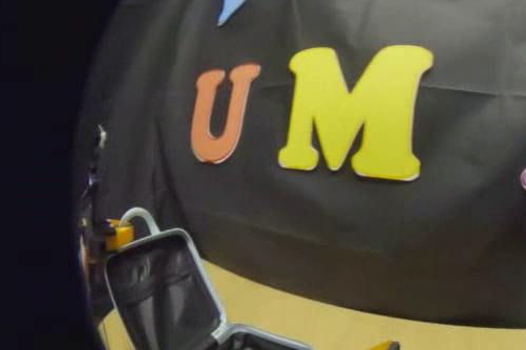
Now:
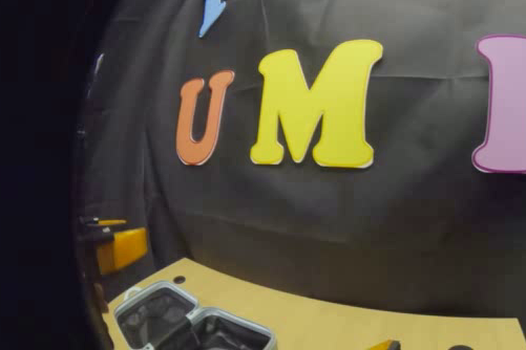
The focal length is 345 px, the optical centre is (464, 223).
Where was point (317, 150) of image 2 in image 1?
[357, 159]
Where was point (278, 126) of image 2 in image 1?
[312, 129]
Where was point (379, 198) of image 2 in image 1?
[420, 212]
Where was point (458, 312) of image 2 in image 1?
[491, 324]
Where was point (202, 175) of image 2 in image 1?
[218, 174]
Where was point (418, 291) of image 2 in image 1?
[450, 304]
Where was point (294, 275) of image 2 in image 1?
[322, 283]
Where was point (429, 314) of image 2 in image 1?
[464, 325]
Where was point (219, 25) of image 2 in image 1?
[242, 14]
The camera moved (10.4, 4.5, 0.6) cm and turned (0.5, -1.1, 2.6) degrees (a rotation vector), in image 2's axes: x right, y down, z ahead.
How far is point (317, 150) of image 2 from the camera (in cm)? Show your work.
In image 1: (357, 159)
Lens distortion: too large to triangulate
Depth by eye ≈ 73.1 cm
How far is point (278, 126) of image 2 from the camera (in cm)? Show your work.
In image 1: (312, 129)
Lens distortion: too large to triangulate
Depth by eye ≈ 71.9 cm
